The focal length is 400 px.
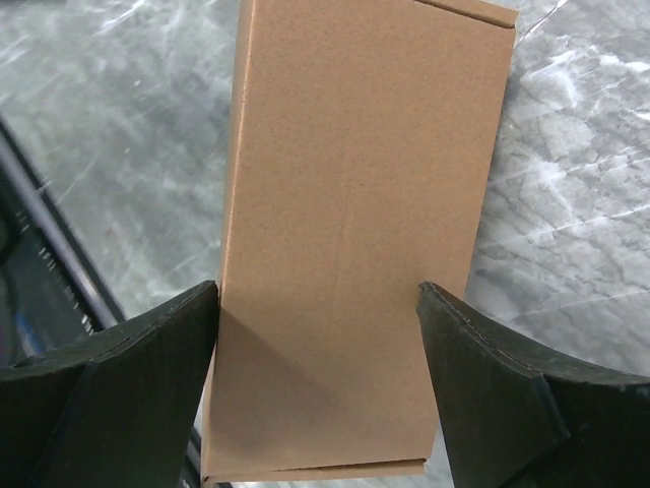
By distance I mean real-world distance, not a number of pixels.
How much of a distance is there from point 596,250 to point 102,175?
30.0 centimetres

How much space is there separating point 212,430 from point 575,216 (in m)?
0.172

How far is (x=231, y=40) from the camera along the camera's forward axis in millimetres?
230

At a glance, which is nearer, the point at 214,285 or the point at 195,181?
the point at 214,285

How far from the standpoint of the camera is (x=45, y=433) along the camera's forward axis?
0.198 feet

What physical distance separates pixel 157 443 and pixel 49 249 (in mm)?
277

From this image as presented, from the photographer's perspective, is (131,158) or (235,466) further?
(131,158)

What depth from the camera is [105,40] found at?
0.265 metres

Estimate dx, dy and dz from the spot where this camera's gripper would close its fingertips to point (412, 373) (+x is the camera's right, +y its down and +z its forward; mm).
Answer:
(37, 33, 6)

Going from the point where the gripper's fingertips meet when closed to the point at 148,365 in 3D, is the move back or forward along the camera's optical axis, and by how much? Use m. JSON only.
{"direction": "back", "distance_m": 0.057}

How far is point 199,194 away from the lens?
24.8 cm

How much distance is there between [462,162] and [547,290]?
8.1cm

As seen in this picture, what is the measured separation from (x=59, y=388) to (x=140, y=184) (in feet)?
0.748

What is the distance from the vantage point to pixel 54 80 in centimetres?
28.6

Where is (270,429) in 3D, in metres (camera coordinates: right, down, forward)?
(-0.022, 0.068, 0.144)

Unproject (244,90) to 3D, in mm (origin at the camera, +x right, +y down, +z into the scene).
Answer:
(-27, -46, 121)

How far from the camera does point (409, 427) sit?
16.1 cm

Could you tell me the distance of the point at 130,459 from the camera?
85 mm

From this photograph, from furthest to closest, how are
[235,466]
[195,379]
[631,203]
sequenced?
[631,203], [235,466], [195,379]

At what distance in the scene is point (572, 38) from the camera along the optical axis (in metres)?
0.169

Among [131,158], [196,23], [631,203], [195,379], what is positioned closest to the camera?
[195,379]

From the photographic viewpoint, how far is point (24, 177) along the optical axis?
1.015 ft

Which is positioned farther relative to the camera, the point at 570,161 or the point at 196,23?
the point at 196,23

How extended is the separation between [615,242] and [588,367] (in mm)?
125

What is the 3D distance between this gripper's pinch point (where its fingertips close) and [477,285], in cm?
8.7

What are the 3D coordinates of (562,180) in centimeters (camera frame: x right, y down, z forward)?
(10.1, -2.7, 17.5)

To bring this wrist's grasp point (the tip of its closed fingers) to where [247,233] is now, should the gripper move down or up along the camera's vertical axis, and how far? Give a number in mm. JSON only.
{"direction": "up", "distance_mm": 21}
